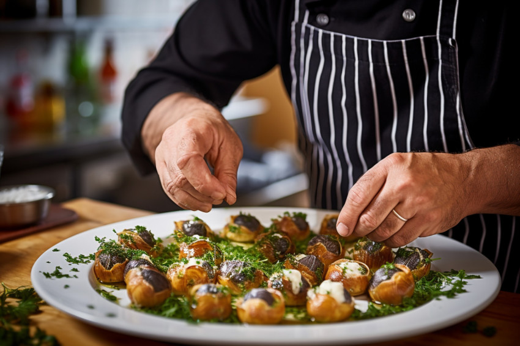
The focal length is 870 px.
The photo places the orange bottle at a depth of 3.28 m.
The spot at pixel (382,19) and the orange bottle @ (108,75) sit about 1.84 m from each other.
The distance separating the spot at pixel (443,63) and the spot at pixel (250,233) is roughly 0.46 m.
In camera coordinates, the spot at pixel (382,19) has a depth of 1.62 m.
